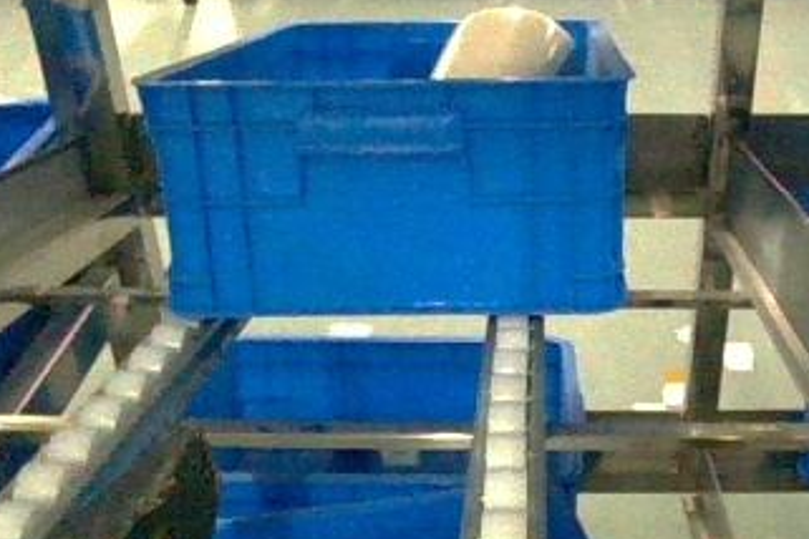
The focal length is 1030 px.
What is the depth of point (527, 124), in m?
0.651
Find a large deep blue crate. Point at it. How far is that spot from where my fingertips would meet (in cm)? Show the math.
Where the fingertips would meet: pixel (648, 467), depth ≈ 10.0 cm
Large deep blue crate: pixel (336, 180), depth ≈ 65.9 cm
Ahead = object depth - fingertip depth = 65.9 - 10.0 = 55.9 cm
Right of the fingertips ≈ -15.2 cm
Down from the fingertips ≈ -5.9 cm
Straight-line distance = √(ahead² + right² + down²) = √(55.9² + (-15.2)² + (-5.9)²) = 58.2 cm
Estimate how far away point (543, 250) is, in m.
0.683
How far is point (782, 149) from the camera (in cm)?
108.4
